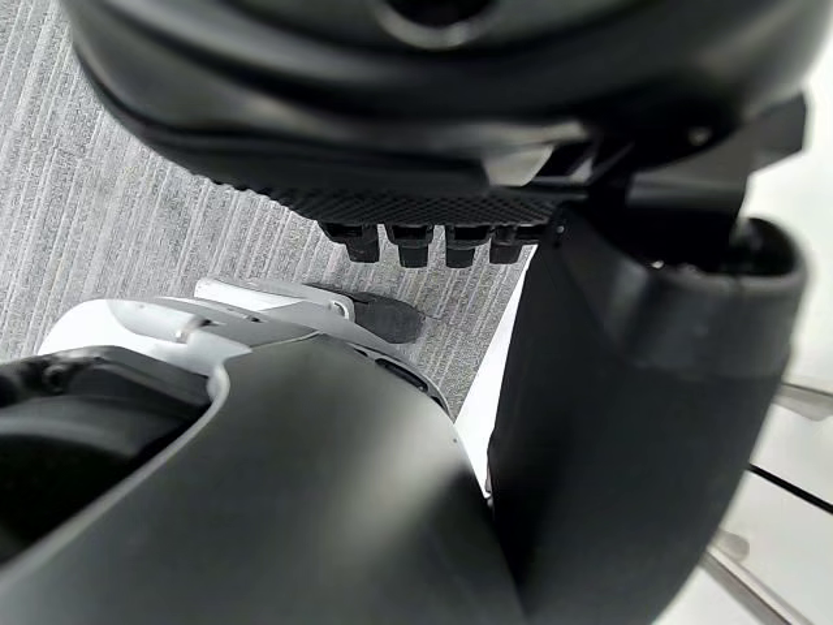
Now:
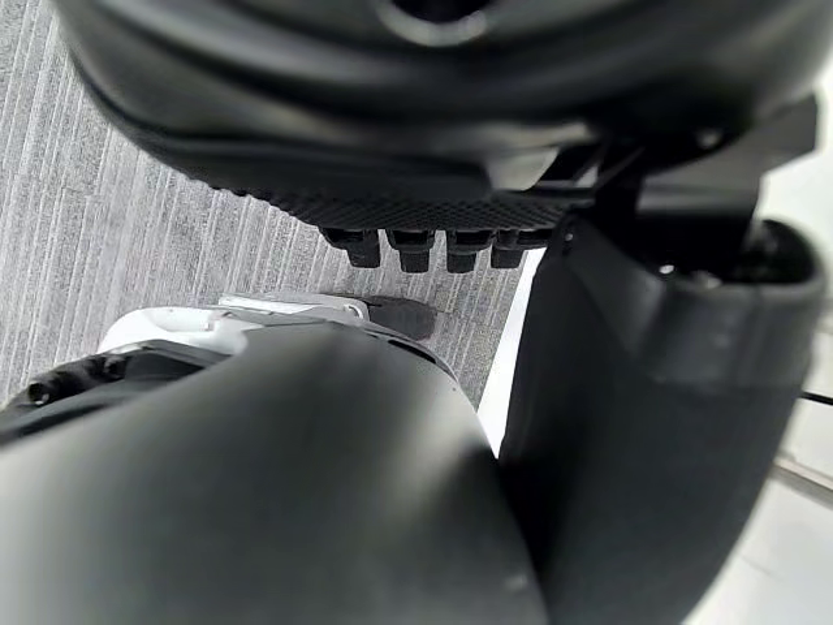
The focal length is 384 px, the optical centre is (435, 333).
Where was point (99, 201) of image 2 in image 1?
[90, 165]
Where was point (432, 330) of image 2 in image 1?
[418, 333]
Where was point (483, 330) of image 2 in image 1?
[470, 339]
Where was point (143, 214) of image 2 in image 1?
[134, 183]
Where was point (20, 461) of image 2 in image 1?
out of view
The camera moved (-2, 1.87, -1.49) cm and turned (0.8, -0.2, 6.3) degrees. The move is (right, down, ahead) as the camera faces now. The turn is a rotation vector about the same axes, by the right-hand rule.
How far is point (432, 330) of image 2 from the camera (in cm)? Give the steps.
Match in image 1: (418, 333)
Lens distortion: small
Without the rotation = (418, 333) rotated by (-0.8, 0.2, -6.3) degrees = (420, 340)
Shift in x = 420 - 432 = -12 px
Pixels from centre = 420 - 435 = -15 px
Depth = (focal length * move right - pixels from centre * move ahead) / shift = (384 * (-2) - (-15) * (-1.49)) / (-12) = (-768 - 22.35) / (-12) = -790.35 / (-12) = 65.9 cm
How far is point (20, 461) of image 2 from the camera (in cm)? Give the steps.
Match in image 1: out of view, so can't triangulate
Depth: about 5.4 cm
